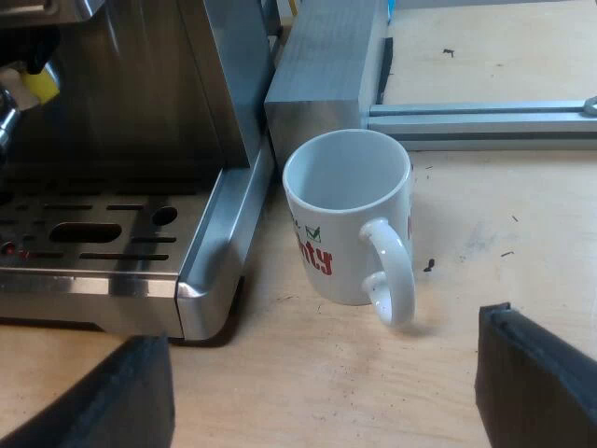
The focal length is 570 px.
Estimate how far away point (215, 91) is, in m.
0.404
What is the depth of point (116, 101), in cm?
42.3
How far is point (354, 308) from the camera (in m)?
0.401
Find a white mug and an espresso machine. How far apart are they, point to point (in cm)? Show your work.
White mug: at (347, 179), depth ≈ 41.1 cm
Espresso machine: at (135, 172), depth ≈ 45.5 cm
Difference in the image plane ≈ 16.6 cm
Depth difference = 45.5 - 41.1 = 4.4 cm
Straight-line distance = √(difference in the image plane² + depth difference²) = √(16.6² + 4.4²) = 17.2 cm
